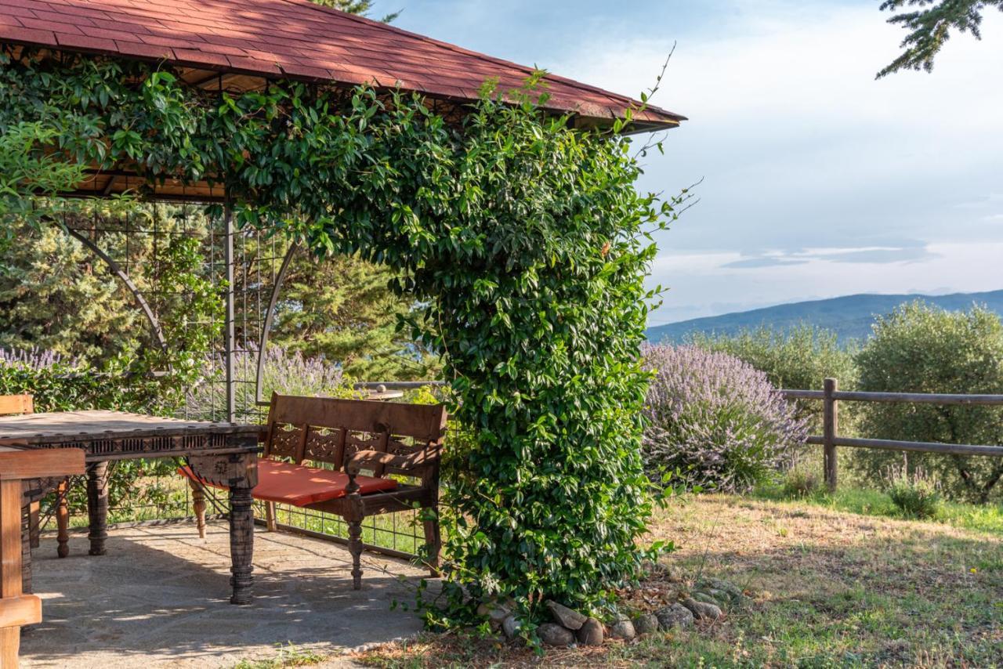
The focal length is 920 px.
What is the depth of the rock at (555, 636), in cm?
522.7
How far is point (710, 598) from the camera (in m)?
5.871
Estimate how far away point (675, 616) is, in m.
5.543
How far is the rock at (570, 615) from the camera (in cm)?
528.9
